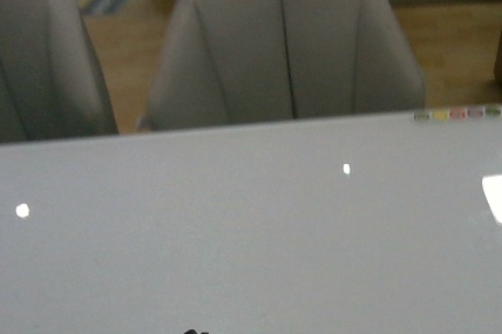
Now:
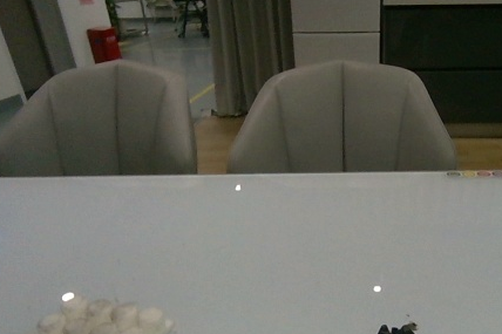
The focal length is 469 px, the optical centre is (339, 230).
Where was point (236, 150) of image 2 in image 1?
[155, 93]
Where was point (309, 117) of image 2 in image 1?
[242, 40]
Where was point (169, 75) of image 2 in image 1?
out of view
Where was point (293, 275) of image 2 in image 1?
[232, 296]
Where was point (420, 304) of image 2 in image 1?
[384, 332]
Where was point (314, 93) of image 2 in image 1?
[246, 6]
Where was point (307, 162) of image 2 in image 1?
[247, 97]
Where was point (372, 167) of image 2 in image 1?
[325, 98]
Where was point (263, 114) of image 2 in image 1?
[182, 41]
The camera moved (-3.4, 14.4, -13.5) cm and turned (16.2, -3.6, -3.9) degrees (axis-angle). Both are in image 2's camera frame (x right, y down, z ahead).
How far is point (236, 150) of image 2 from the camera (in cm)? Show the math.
In image 1: (155, 93)
Lens distortion: small
Without the rotation = (155, 93) rotated by (-16.2, 3.6, 3.9) degrees = (200, 220)
Disparity in y = 220 − 150 = 70 px
Pixels from centre = 220 − 230 = -10 px
Depth = (focal length × move down − pixels from centre × move ahead) / disparity = (469 × 14.4 − (-10) × (-13.5)) / 70 = (6753.6 − 135) / 70 = 6618.6 / 70 = 94.6 cm
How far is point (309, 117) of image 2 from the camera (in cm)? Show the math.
In image 1: (242, 40)
Lens distortion: small
Without the rotation = (242, 40) rotated by (-16.2, 3.6, 3.9) degrees = (286, 178)
Disparity in y = 178 − 117 = 61 px
Pixels from centre = 178 − 230 = -52 px
Depth = (focal length × move down − pixels from centre × move ahead) / disparity = (469 × 14.4 − (-52) × (-13.5)) / 61 = (6753.6 − 702) / 61 = 6051.6 / 61 = 99.2 cm
